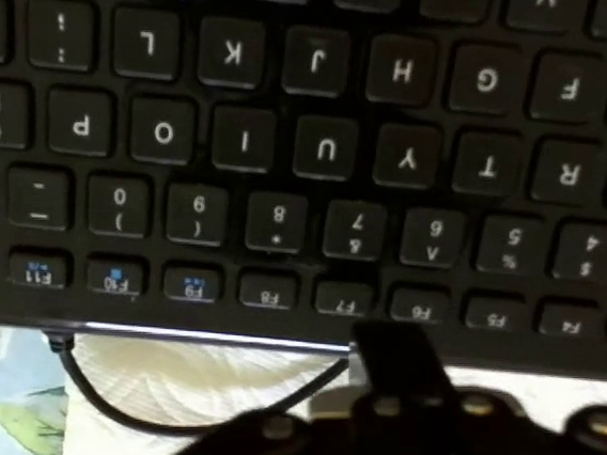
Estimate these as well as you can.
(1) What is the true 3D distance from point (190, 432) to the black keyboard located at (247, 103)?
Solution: 4.0 in
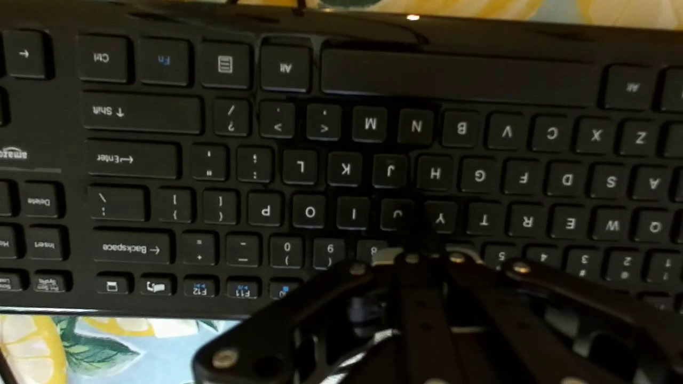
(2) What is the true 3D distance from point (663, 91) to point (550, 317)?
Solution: 4.5 in
